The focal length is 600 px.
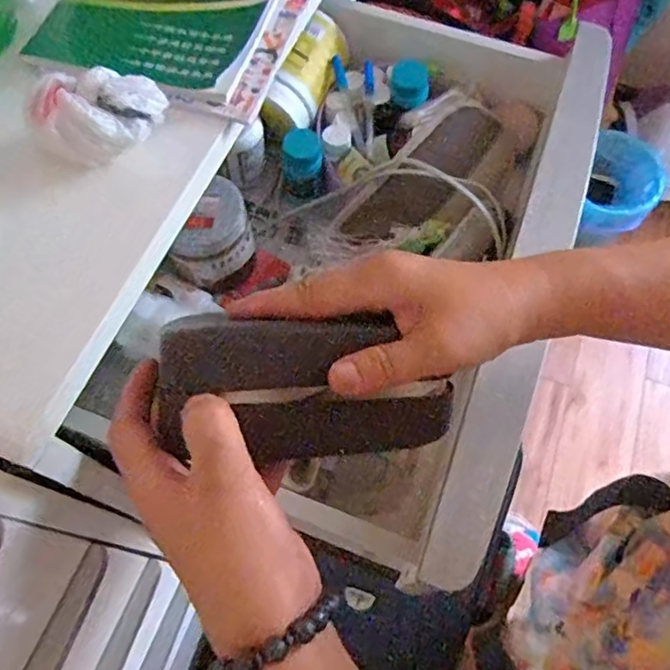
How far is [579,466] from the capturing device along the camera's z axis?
53.07 inches

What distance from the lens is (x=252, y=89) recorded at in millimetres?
503

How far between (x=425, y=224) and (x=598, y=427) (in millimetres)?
987

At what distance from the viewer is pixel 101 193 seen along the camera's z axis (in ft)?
1.571

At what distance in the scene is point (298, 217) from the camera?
0.640 meters

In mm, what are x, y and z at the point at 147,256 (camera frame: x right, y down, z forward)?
(-150, -64, 489)

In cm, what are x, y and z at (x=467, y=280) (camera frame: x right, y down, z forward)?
(6.8, -2.8, 30.3)

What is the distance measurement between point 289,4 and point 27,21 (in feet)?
0.771

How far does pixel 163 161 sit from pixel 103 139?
6.3cm

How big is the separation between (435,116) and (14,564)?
724 millimetres

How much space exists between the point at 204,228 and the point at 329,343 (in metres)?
0.277

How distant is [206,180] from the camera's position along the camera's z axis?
49.9cm

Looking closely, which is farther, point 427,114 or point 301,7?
point 427,114

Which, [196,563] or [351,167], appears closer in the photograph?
[196,563]

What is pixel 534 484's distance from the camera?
4.429 feet

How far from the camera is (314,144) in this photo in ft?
1.985

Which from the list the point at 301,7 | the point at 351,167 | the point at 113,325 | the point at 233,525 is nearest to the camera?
the point at 233,525

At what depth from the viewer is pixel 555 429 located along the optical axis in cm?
136.0

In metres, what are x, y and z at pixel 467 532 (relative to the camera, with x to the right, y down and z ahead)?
(0.086, 0.126, 0.394)

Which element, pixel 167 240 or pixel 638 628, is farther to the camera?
pixel 167 240

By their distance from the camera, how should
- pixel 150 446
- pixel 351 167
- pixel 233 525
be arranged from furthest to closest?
1. pixel 351 167
2. pixel 150 446
3. pixel 233 525

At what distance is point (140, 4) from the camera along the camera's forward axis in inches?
20.98

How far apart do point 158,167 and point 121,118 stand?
0.189 feet
